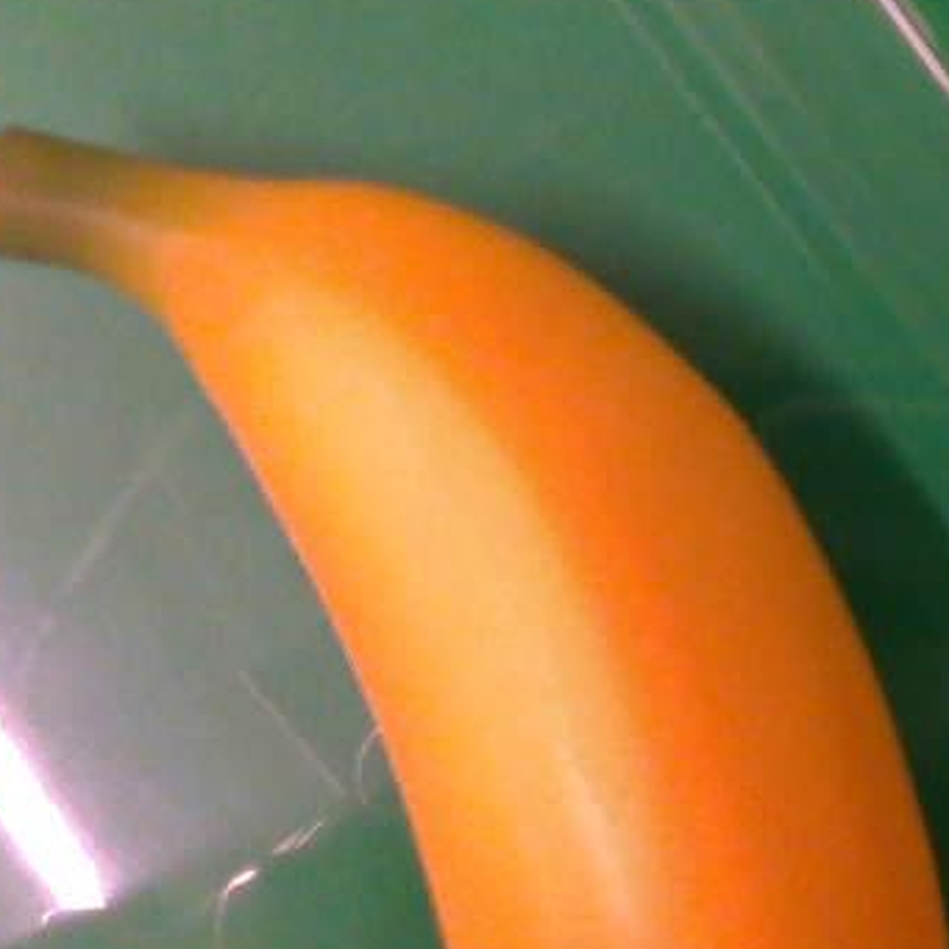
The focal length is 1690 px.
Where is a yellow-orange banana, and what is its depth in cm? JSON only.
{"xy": [580, 658], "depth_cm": 11.3}
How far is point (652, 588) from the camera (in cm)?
11.6
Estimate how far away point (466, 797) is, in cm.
11.6
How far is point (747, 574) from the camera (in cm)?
12.0
